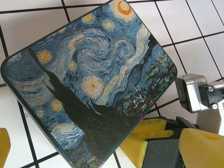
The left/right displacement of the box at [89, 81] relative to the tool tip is 5 millimetres to the left.
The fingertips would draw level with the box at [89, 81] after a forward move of 83 millimetres.
